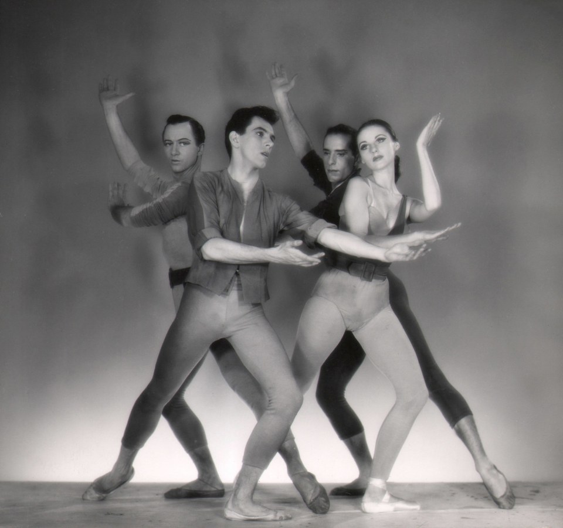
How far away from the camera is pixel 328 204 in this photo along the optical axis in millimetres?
3717

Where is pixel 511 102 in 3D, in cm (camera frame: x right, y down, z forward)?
(131, -92, 436)

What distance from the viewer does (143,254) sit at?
4.38m

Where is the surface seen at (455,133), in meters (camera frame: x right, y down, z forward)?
(0.99, -0.75, 4.37)

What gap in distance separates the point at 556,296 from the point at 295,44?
206 centimetres

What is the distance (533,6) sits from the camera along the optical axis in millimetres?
4398

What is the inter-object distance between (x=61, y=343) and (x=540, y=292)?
2.71 m

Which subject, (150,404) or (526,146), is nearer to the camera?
(150,404)

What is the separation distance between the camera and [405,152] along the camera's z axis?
172 inches

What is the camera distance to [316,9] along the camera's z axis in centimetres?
442

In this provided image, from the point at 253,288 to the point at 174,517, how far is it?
1.06m

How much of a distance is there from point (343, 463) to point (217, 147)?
1929 millimetres

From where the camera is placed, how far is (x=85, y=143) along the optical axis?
4.43 meters

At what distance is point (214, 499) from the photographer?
12.2 ft

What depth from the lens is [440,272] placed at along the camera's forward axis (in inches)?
171

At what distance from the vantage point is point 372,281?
3480 mm

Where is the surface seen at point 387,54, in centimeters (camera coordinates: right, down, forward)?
(61, -120, 440)

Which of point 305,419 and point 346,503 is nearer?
point 346,503

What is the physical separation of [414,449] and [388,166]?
1.67 metres

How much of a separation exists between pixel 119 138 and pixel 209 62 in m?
0.77
